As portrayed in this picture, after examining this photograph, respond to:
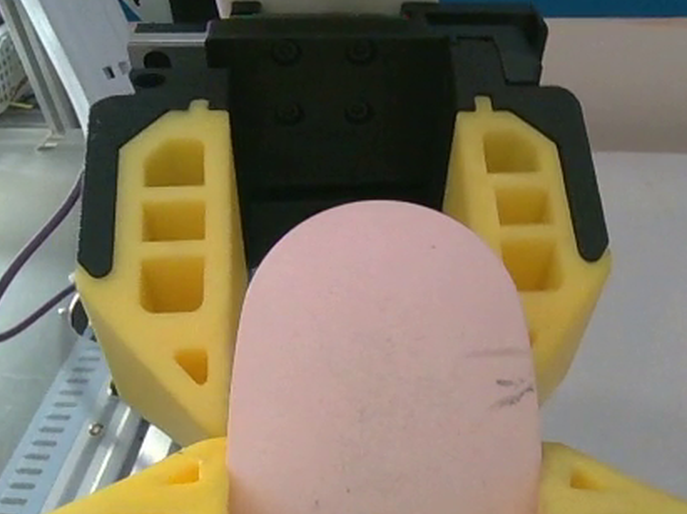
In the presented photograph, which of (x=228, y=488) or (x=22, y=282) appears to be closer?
(x=228, y=488)

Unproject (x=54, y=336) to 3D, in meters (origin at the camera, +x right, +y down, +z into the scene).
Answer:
(-0.240, 0.066, 0.560)

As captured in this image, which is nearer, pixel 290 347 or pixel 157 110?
pixel 290 347

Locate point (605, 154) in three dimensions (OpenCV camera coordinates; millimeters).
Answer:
(287, -112, 699)

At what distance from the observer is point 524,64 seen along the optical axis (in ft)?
0.462

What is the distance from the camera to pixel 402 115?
0.156m

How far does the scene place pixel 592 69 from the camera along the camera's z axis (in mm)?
703

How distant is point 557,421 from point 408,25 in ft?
1.230

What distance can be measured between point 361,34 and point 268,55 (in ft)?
0.069

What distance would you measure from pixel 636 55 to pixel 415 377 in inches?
28.23

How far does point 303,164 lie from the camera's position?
0.165m

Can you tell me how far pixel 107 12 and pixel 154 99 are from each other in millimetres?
342

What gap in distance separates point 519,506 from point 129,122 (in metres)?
0.095

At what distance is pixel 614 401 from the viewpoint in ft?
1.515

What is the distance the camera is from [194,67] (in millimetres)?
136

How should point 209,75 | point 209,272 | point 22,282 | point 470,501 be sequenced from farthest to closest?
1. point 22,282
2. point 209,75
3. point 209,272
4. point 470,501

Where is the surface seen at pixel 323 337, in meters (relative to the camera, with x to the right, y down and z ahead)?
(-0.002, 0.010, 0.085)

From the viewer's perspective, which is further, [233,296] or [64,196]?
[64,196]

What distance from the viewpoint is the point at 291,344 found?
8.5 centimetres

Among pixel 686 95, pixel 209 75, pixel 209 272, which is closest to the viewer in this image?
pixel 209 272

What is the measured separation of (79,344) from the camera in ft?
1.798

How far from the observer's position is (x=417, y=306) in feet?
0.284

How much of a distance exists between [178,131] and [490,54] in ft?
0.225
